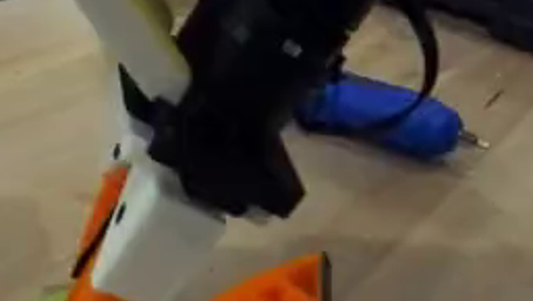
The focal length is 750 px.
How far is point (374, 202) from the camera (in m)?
0.520
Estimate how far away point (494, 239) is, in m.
0.505
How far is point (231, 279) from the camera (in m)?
0.431
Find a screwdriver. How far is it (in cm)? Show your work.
Pixel: (355, 104)
Opposite edges: (388, 149), (404, 89)
Span in pixels = √((404 − 388)² + (149 − 89)²) = 62 px
Real span ≈ 4.5 cm
Distance = focal length × real span ÷ span in pixels = 750 × 4.5 ÷ 62 = 54.4 cm
